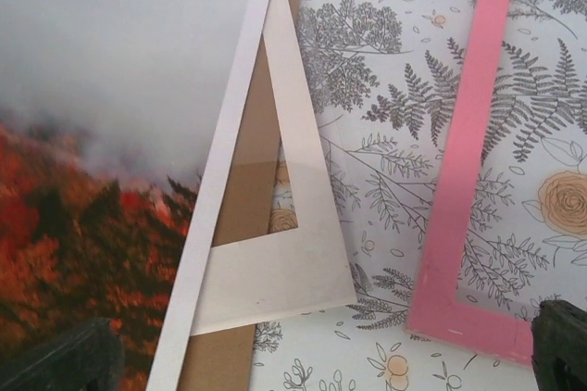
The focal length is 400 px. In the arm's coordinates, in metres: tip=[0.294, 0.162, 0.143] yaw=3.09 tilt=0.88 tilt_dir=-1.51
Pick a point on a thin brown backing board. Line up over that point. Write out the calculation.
Thin brown backing board: at (217, 366)
Going straight down, the gripper lands at: (346, 362)
Offset right in the picture ≈ -0.072 m
Offset up in the picture ≈ -0.002 m
Picture right, in the arm's axes = (cos(yaw), sin(yaw)) = (cos(3.09), sin(3.09)) = (-0.999, 0.052)
Picture up, in the arm's axes = (-sin(yaw), cos(yaw)) = (-0.052, -0.999)
Move = offset right · picture right + offset up · picture up = -0.072 · (-0.999, 0.052) + (-0.002) · (-0.052, -0.999) = (0.072, -0.002) m
Target = tip + move = (0.294, 0.162) + (0.072, -0.002) = (0.366, 0.160) m
Distance to move = √(0.072² + (-0.002)²) = 0.072 m
Lined up before the move (within 0.02 m)? 0.072 ≥ 0.02, so no
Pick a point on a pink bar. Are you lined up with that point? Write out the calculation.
Pink bar: at (445, 320)
Going straight down, the gripper lands at: (346, 362)
Offset right in the picture ≈ 0.051 m
Offset up in the picture ≈ 0.019 m
Picture right, in the arm's axes = (cos(yaw), sin(yaw)) = (cos(3.09), sin(3.09)) = (-0.999, 0.052)
Picture up, in the arm's axes = (-sin(yaw), cos(yaw)) = (-0.052, -0.999)
Move = offset right · picture right + offset up · picture up = 0.051 · (-0.999, 0.052) + 0.019 · (-0.052, -0.999) = (-0.052, -0.016) m
Target = tip + move = (0.294, 0.162) + (-0.052, -0.016) = (0.242, 0.146) m
Distance to move = √((-0.052)² + (-0.016)²) = 0.054 m
Lined up (within 0.02 m)? 0.054 ≥ 0.02, so no
